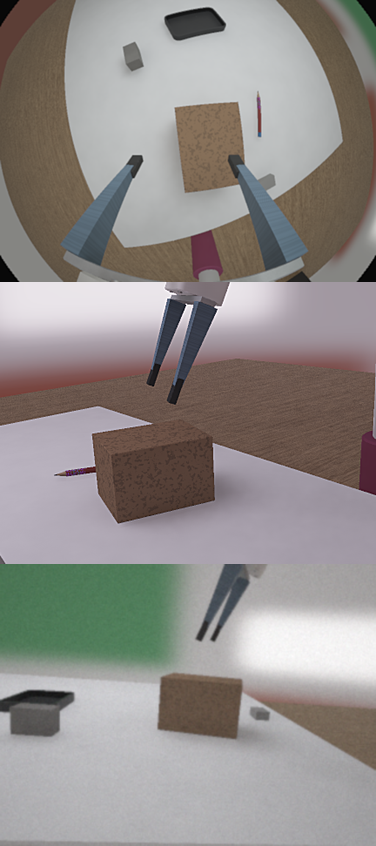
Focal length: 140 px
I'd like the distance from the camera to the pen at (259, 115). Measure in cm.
26.1
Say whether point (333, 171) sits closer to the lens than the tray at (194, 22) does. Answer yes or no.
no
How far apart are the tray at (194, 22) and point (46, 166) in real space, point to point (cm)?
187.9
